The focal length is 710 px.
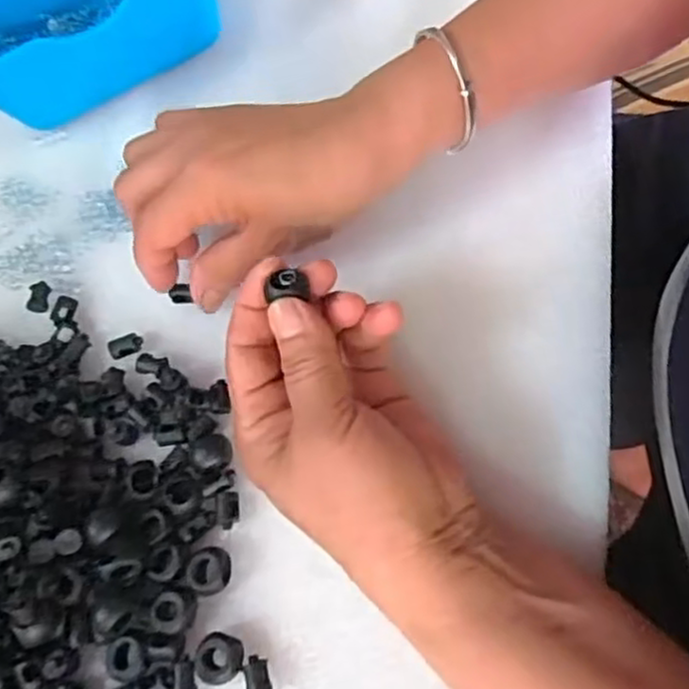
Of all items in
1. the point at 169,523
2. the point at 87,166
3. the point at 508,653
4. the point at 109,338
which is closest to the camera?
the point at 508,653

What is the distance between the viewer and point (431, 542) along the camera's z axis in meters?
0.26

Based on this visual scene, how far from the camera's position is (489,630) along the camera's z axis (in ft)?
0.83

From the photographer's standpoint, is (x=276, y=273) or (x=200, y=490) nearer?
(x=276, y=273)

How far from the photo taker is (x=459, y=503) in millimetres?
279

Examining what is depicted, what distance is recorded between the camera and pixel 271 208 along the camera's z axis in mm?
303

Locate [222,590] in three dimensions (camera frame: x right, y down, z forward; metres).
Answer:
(-0.048, 0.098, 0.317)

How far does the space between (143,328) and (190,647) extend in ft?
0.47

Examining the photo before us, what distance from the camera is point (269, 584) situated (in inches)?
12.53

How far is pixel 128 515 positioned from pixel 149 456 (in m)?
0.03

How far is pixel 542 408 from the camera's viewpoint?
12.41 inches

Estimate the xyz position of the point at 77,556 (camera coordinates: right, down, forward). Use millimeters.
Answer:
(-103, 81, 313)

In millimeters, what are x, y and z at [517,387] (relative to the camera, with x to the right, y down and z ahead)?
(78, 19, 321)

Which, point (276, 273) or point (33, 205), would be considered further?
point (33, 205)

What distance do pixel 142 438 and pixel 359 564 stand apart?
12.8 cm

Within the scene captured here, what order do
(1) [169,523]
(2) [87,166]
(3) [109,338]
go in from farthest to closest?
1. (2) [87,166]
2. (3) [109,338]
3. (1) [169,523]

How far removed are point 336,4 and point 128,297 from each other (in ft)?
0.69

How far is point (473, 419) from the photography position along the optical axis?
1.042 feet

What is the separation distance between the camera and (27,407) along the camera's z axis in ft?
1.12

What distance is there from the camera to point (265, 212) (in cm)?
30.5

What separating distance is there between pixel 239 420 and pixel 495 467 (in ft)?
0.35

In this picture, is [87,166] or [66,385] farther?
[87,166]

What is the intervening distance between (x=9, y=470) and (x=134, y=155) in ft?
0.47
